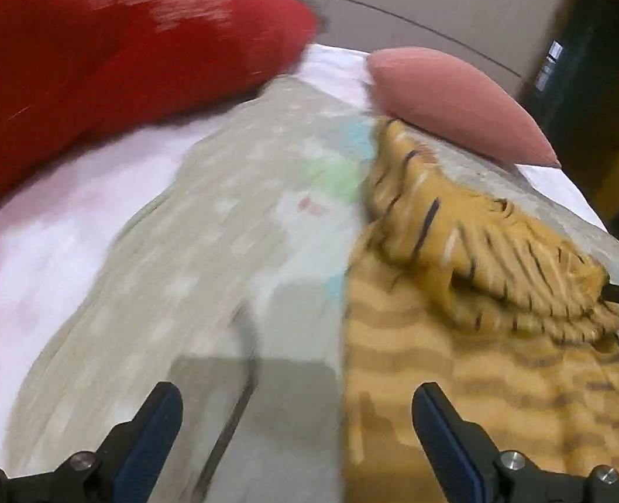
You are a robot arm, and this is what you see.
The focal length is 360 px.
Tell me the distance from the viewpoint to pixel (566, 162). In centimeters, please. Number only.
265.4
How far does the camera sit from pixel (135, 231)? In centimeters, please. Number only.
23.9
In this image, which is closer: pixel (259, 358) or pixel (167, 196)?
pixel (259, 358)
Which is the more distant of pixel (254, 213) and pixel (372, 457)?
pixel (254, 213)
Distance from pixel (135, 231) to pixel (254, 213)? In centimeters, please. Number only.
9.7
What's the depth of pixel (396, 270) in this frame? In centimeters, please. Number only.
27.3
